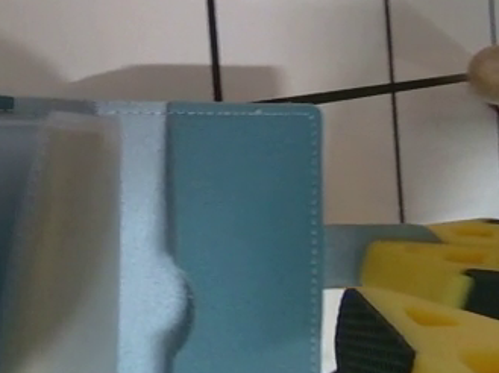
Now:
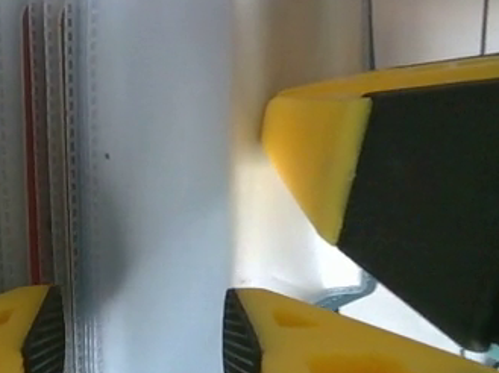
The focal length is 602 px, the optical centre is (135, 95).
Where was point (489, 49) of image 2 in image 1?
[407, 193]
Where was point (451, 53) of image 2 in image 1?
[360, 214]
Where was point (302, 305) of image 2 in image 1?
on the gripper
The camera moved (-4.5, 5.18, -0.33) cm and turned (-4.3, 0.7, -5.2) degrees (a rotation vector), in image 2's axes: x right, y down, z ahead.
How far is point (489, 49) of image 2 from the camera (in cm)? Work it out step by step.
Same point in image 1: (407, 193)
Lens distortion: small
Without the rotation = (407, 193) rotated by (4.3, -0.7, 5.2) degrees = (388, 170)
Parallax in y = 170 - 49 = 121 px
Pixels from centre = 170 - 95 = 75 px
Depth = (focal length * move down - pixels from centre * move ahead) / parallax = (602 * 5.18 - 75 * (-0.33)) / 121 = (3118.36 - (-24.75)) / 121 = 3143.11 / 121 = 26.0 cm
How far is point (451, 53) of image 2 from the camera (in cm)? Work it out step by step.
Same point in image 1: (360, 214)
Lens distortion: small
Without the rotation = (360, 214) rotated by (4.3, -0.7, 5.2) degrees = (339, 186)
Parallax in y = 186 - 53 = 133 px
Pixels from centre = 186 - 95 = 91 px
Depth = (focal length * move down - pixels from centre * move ahead) / parallax = (602 * 5.18 - 91 * (-0.33)) / 133 = (3118.36 - (-30.03)) / 133 = 3148.39 / 133 = 23.7 cm
